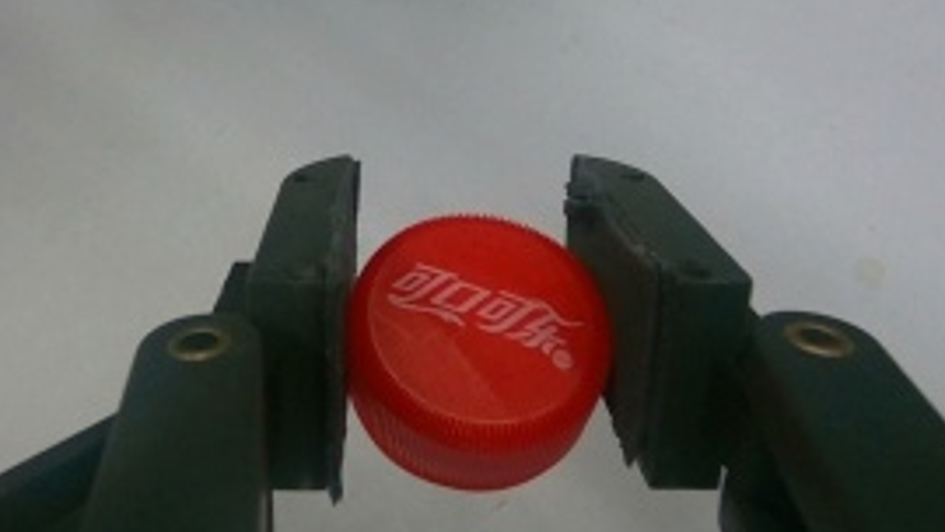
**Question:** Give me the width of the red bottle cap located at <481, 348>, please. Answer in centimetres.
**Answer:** About 2.8 cm across.

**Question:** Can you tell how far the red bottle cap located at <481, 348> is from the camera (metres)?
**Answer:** Roughly 0.080 m.

